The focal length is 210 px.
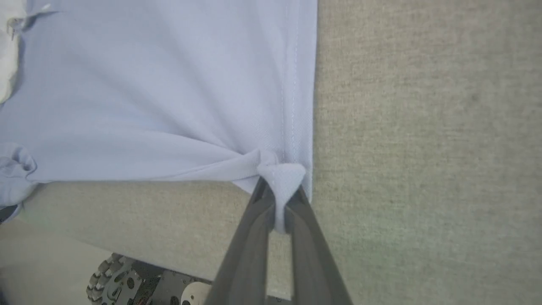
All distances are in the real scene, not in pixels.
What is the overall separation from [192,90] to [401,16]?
4.93 inches

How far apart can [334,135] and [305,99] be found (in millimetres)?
26

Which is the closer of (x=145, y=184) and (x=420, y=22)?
(x=420, y=22)

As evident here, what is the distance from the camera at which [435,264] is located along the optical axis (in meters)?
0.101

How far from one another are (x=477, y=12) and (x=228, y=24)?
0.127 m

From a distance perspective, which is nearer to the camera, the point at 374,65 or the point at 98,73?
the point at 374,65

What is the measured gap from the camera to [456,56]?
9.5 cm

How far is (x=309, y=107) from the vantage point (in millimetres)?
113

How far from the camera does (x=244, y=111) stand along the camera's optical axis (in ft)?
0.407

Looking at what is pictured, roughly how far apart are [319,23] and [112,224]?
0.782 ft

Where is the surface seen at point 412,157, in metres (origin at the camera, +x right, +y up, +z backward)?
(0.070, -0.003, -0.103)

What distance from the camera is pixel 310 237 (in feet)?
0.221

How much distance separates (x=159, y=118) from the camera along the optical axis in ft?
0.490

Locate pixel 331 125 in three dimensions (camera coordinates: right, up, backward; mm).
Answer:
(33, 15, -116)

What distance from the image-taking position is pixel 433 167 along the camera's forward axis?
0.329ft

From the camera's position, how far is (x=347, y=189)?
0.377 feet

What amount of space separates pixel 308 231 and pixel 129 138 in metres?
0.153

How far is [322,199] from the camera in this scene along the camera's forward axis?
120 mm

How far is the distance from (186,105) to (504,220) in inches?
7.15

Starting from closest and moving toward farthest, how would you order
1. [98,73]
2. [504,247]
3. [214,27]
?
[504,247], [214,27], [98,73]

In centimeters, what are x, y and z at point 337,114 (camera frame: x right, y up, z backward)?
(3.6, 2.1, -11.5)

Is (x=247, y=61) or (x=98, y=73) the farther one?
(x=98, y=73)

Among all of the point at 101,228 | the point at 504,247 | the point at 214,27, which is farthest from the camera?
the point at 101,228
